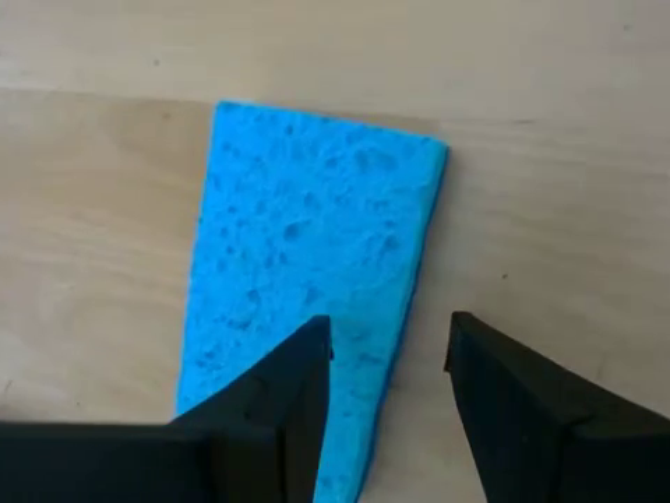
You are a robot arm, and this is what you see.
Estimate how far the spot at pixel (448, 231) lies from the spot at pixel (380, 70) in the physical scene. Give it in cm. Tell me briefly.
The distance from the spot at pixel (380, 70) to the spot at pixel (448, 231) is 4.8 cm.
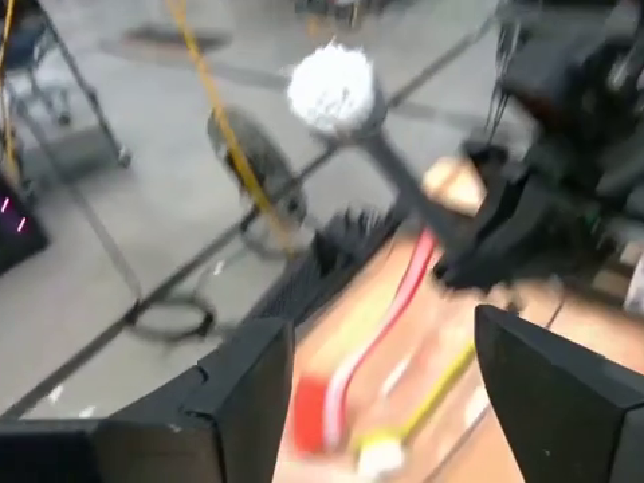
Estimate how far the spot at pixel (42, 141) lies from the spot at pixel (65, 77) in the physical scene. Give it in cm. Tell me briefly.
The distance from the spot at pixel (65, 77) to the spot at pixel (42, 141) is 94.1 cm.
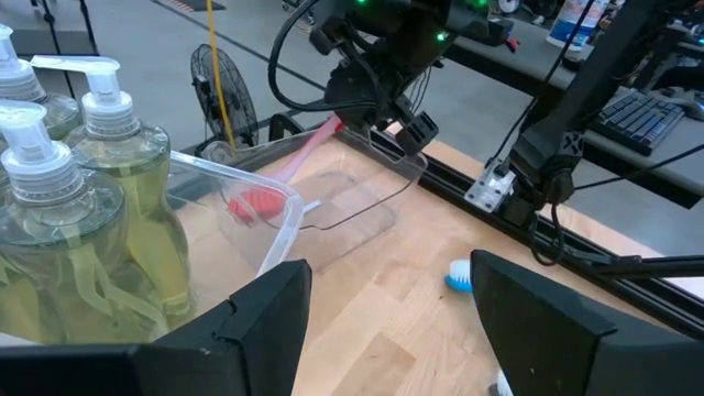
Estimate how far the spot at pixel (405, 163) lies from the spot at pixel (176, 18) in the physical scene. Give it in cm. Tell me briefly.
The distance from the spot at pixel (176, 18) to the spot at pixel (405, 163) is 382.5 cm.
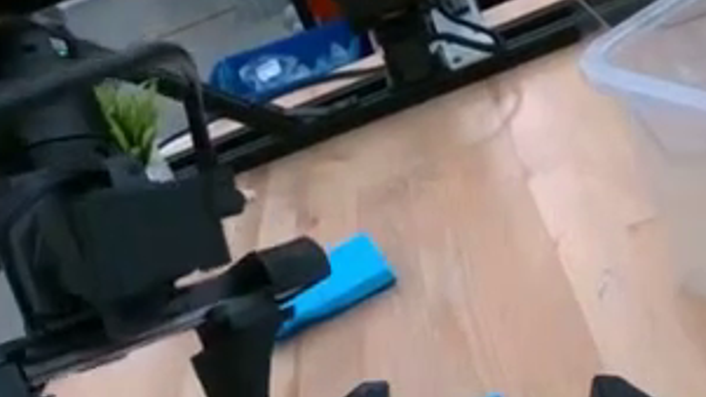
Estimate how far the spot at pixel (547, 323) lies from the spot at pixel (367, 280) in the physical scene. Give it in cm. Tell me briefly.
The distance from the spot at pixel (367, 280) to the spot at pixel (547, 323) is 14.0 cm.
